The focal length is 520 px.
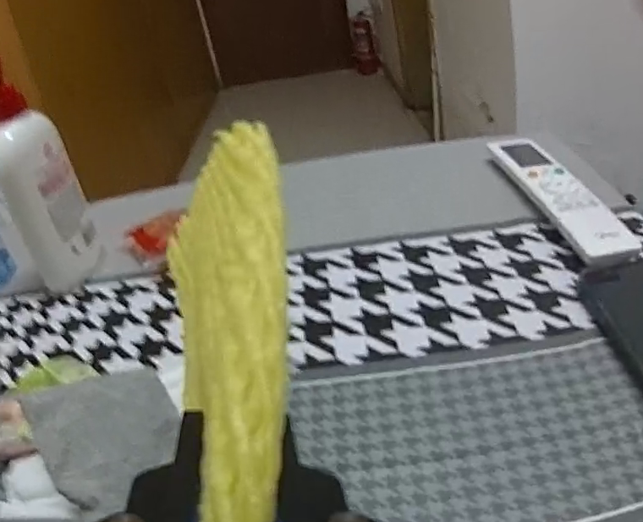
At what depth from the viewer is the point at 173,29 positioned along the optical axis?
2732mm

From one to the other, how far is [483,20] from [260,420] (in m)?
1.49

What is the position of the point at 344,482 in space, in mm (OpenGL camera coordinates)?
(13, -100, -222)

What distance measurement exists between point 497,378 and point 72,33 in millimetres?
1735

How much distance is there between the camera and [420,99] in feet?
9.05

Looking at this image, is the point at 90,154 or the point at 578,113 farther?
the point at 90,154

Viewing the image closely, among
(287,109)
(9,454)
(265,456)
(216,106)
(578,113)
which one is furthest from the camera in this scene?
(216,106)

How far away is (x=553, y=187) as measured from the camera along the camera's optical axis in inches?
14.83

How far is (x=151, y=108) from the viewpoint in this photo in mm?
2216

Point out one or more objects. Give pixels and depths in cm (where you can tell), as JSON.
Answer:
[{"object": "yellow foam net", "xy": [238, 329]}, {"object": "remote", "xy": [563, 211], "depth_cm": 35.0}, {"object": "lotion pump bottle", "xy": [42, 194], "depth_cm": 34.4}]

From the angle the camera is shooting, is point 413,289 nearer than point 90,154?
Yes

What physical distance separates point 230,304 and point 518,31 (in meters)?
1.28

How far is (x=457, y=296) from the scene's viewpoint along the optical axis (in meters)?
0.32

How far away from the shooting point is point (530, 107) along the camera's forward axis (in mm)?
1230

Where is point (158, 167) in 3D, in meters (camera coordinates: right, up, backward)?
(-0.717, 0.424, -2.212)

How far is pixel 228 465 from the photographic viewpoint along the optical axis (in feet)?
0.26

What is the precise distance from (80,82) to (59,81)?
156mm

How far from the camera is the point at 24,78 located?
122.6 cm
